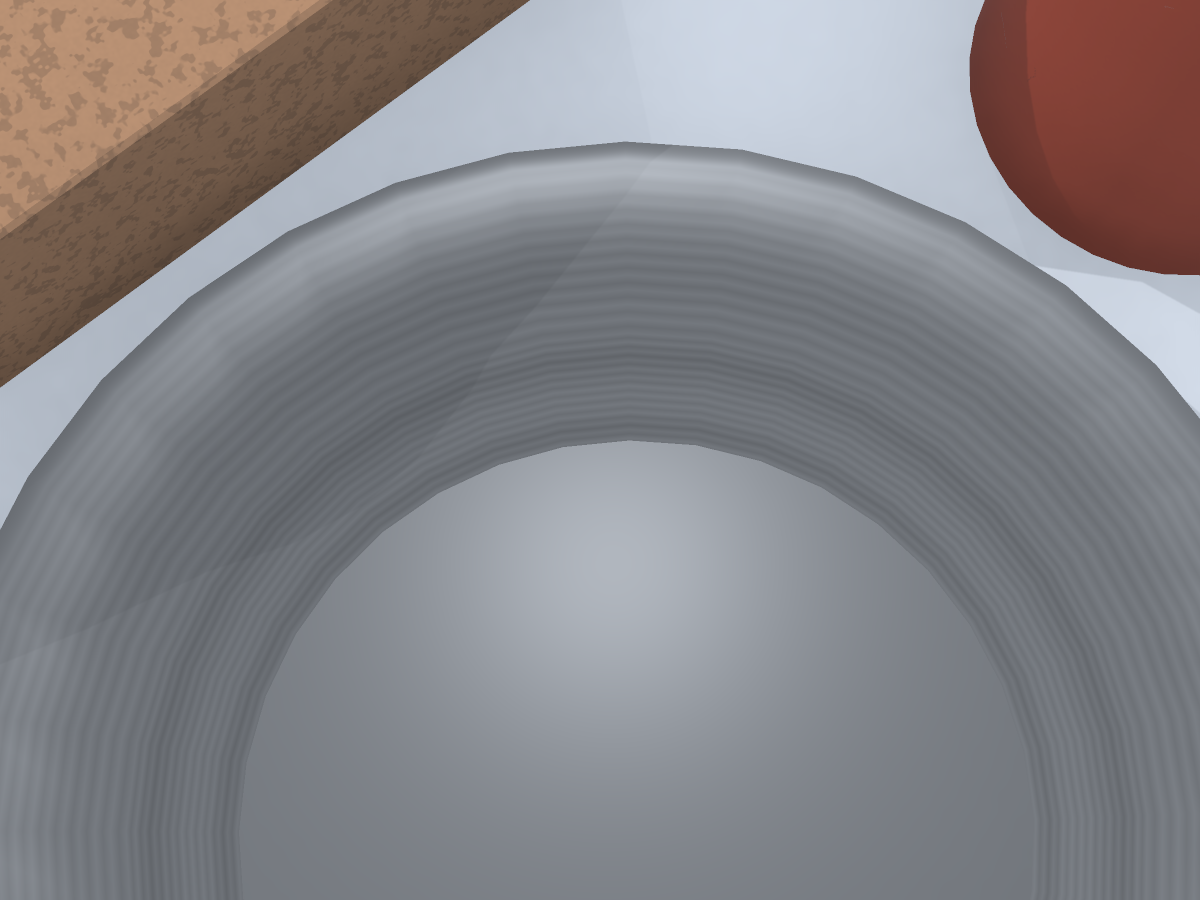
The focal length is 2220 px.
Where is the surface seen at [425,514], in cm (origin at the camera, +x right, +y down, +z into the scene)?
(-2.6, 1.0, 33.0)

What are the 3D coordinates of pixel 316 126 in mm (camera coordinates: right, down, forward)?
(-43, -49, 338)

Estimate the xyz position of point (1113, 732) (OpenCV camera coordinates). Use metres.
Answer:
(0.074, 0.040, 0.318)

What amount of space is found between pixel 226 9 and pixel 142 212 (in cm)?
3.4

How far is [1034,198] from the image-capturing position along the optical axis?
0.341 meters

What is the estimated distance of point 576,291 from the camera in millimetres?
331

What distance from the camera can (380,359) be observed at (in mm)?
329

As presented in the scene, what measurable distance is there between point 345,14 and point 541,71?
0.047m

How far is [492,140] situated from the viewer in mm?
349

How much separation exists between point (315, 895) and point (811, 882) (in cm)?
7.1

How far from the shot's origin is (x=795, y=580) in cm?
32.8

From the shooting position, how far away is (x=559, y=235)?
33.1 cm

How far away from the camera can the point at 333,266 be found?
1.077 feet

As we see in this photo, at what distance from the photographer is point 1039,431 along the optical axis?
325mm

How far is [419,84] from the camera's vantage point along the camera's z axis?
351 millimetres

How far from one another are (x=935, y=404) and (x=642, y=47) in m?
0.076

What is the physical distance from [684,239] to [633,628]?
0.191 feet

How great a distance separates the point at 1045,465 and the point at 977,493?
11 mm
